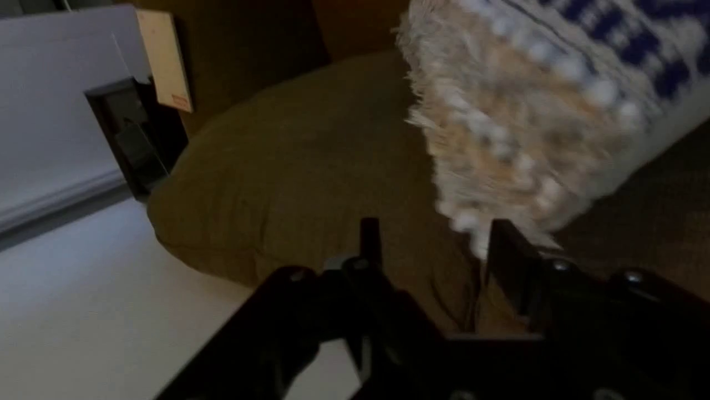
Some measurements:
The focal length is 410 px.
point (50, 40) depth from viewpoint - 2.04 m
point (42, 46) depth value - 2.02 m
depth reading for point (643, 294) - 0.11 m
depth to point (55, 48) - 2.05 m
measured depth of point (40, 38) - 2.01 m
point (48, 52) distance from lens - 2.03 m
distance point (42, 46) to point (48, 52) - 0.03 m
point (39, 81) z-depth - 2.01 m
